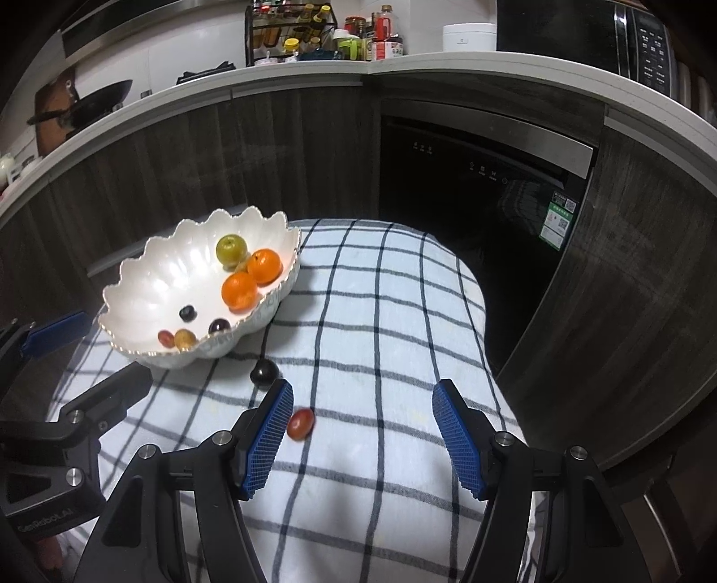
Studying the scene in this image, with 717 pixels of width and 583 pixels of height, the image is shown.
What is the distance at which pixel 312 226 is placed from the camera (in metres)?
0.463

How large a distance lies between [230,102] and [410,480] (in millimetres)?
799

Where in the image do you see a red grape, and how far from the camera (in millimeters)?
[300, 423], 206 millimeters

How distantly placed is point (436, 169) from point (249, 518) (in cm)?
66.3

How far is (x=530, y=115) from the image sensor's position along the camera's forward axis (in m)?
0.287

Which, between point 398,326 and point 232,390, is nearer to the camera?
point 232,390

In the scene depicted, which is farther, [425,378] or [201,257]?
[201,257]

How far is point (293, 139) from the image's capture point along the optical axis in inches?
24.74

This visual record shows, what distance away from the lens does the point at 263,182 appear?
0.676 meters

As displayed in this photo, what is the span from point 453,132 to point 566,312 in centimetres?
40.2

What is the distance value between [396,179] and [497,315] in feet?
1.478

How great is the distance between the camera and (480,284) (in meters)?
0.558

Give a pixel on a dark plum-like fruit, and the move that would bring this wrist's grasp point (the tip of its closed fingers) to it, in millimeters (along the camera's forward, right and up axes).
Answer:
(265, 372), offset (107, -90, -21)

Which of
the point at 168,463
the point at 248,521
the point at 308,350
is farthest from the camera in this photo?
the point at 308,350

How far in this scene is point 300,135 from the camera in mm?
629

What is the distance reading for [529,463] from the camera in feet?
0.197

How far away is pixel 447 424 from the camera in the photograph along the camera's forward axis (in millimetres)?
99

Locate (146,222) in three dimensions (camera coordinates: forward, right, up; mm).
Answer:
(568, -601, 243)

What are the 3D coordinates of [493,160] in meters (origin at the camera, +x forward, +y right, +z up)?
(0.396, 0.231, 0.263)
